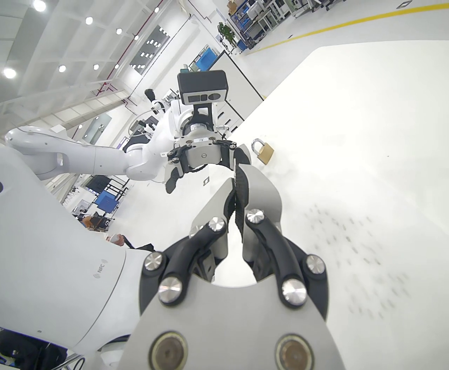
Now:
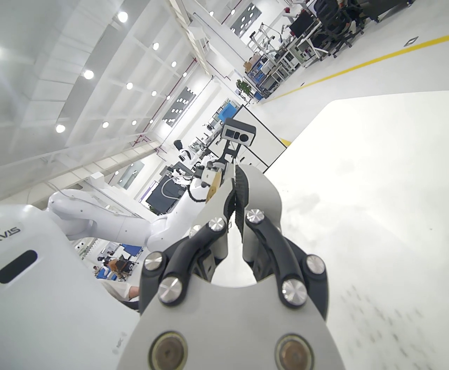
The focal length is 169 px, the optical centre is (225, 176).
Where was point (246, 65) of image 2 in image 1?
[230, 6]
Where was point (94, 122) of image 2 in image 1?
[49, 65]
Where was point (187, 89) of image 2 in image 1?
[159, 29]
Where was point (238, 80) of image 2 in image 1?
[220, 23]
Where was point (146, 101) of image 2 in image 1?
[110, 41]
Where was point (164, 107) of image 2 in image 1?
[132, 50]
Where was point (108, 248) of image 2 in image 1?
[80, 206]
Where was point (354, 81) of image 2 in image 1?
[341, 38]
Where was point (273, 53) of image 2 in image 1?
out of view
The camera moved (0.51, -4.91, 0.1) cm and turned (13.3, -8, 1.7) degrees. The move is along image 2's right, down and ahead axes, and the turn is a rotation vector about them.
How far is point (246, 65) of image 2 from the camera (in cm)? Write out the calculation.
Match in image 1: (230, 6)
Lens distortion: too large to triangulate
Depth by eye: about 451.5 cm
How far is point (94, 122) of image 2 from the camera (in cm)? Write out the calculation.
Match in image 1: (49, 65)
Lens distortion: too large to triangulate
Depth by eye: about 389.4 cm
